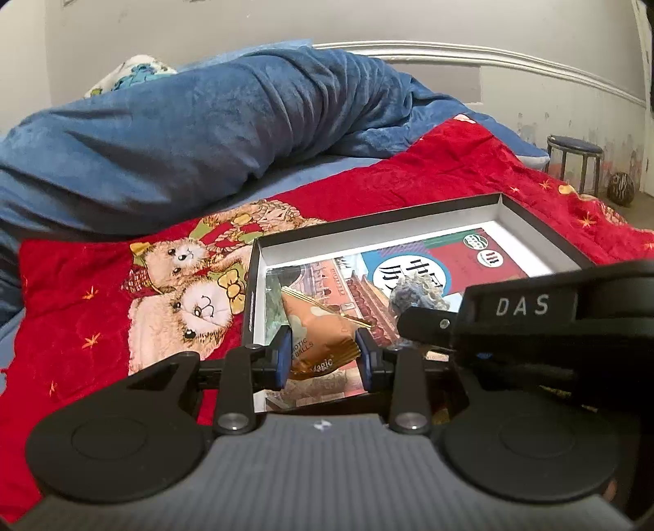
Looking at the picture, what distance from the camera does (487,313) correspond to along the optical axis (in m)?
0.090

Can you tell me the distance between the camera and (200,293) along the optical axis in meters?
0.327

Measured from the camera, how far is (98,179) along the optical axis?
0.395 meters

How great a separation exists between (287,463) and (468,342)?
0.072 meters

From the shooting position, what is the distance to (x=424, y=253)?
1.048ft

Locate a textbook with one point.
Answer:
(413, 272)

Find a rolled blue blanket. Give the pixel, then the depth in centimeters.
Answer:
(204,123), 46.1 centimeters

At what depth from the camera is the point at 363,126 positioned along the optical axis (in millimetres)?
706

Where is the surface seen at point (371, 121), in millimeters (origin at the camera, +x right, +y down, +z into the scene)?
(121, -350, 707)

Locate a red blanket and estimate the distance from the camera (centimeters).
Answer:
(450, 172), 54.0 centimeters

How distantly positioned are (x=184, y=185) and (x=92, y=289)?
243 millimetres

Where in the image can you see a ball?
[620, 187]

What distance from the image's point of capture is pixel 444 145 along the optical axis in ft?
1.873

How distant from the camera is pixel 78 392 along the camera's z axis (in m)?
0.203

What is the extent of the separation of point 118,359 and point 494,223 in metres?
0.464

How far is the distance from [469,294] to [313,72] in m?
0.605

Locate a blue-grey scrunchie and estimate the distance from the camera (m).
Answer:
(417, 292), 0.177 m

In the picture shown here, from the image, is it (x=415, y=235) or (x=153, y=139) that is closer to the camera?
(x=415, y=235)

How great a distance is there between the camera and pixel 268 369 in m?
0.098

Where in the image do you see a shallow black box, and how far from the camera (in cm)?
[379,218], 34.3 cm

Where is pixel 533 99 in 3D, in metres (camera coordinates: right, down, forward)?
(1.050, -0.801, 1.096)

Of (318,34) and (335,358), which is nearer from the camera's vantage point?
(335,358)

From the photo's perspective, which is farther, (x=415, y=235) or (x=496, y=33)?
(x=496, y=33)
